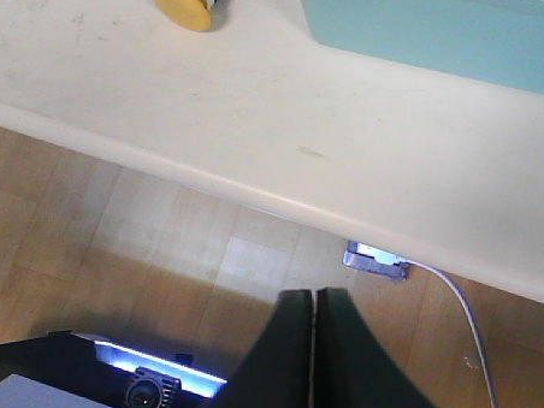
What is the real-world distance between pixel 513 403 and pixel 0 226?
3.560 feet

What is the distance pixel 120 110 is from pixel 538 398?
1.130 meters

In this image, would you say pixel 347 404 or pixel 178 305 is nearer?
pixel 347 404

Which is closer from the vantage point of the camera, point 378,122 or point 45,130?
point 378,122

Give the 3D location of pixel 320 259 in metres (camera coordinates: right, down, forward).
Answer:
(0.095, 0.107, 1.146)

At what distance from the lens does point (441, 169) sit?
33.0 centimetres

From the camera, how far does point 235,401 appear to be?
0.247 feet

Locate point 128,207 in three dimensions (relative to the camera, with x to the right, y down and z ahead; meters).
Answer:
(-0.284, 0.007, 1.198)

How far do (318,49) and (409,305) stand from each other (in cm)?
96.4

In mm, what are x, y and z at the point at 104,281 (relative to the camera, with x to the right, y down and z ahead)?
(-324, 149, 1182)

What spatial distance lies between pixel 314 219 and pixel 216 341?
2.823ft

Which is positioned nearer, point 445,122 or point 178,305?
point 445,122

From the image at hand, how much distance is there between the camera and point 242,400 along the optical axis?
2.98 inches

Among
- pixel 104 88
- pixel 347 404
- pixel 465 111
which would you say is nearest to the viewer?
pixel 347 404

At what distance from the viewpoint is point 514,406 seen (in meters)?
1.184

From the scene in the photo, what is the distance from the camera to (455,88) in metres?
0.339

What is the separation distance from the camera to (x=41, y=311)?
1.182 metres

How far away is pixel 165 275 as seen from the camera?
3.847ft

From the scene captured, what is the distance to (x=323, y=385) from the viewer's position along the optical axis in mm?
93

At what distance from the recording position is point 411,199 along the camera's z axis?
32.8 cm

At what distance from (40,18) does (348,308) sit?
34.4 cm

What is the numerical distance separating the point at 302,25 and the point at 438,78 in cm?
8.8

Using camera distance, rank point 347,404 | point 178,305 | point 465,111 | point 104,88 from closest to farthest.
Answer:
1. point 347,404
2. point 465,111
3. point 104,88
4. point 178,305
